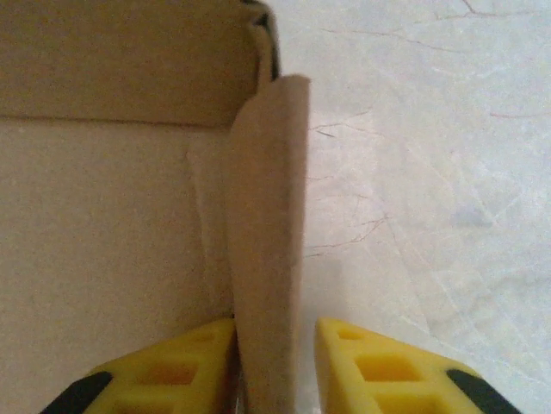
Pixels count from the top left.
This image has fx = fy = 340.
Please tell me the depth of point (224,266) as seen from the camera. 9.3 cm
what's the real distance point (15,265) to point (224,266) 5.3 cm
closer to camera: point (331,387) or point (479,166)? point (331,387)
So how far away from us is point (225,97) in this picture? 8.3 cm
